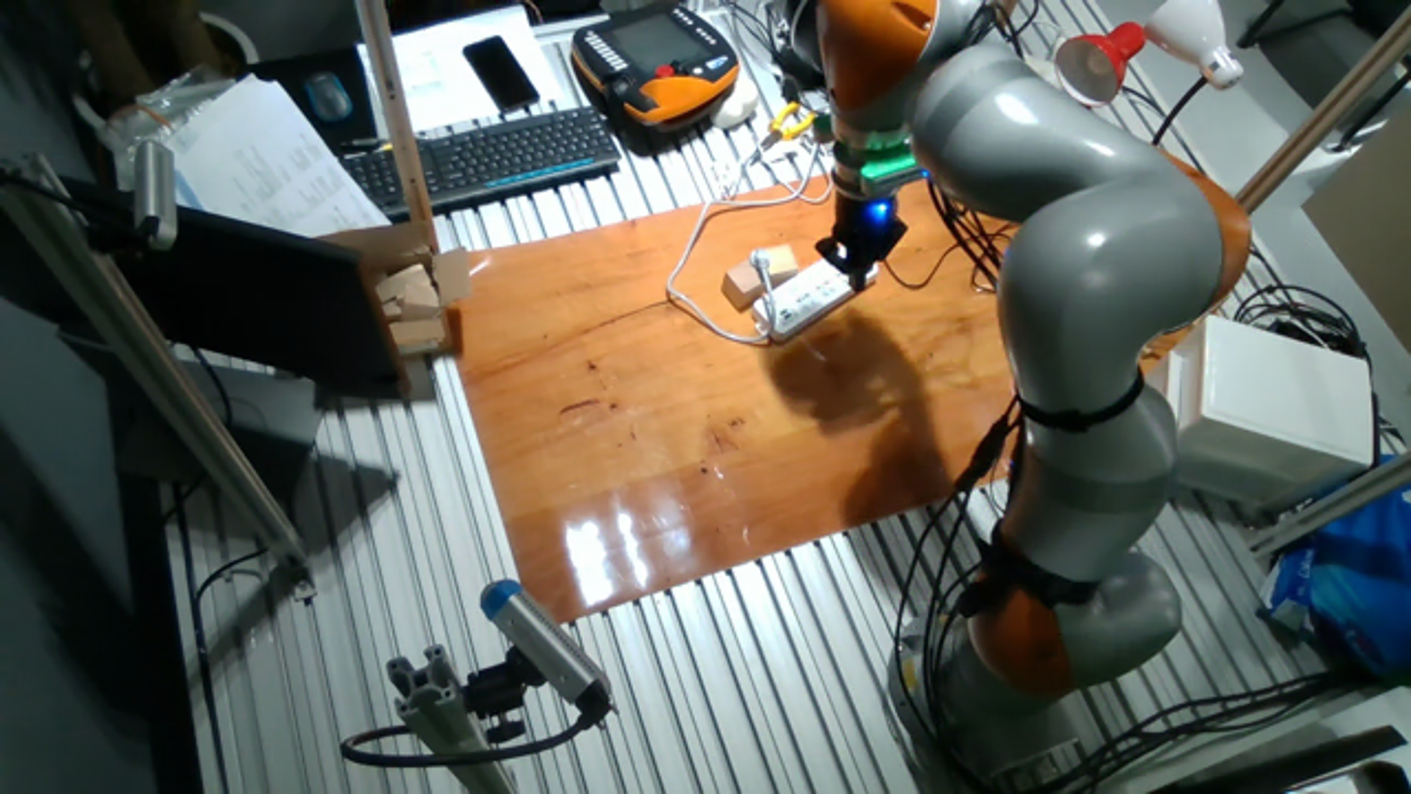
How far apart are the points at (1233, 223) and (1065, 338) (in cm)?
16.9
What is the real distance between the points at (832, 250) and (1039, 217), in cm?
45.4
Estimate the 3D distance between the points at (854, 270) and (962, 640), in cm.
51.2
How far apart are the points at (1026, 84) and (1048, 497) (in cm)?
37.3
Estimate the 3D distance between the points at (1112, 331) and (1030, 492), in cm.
20.2
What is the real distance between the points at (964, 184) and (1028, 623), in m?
0.41
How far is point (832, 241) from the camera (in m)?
1.26
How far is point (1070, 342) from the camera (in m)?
0.80
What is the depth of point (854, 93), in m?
1.08
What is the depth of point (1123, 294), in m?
0.78
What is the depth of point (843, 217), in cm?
123.8
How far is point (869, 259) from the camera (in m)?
1.31
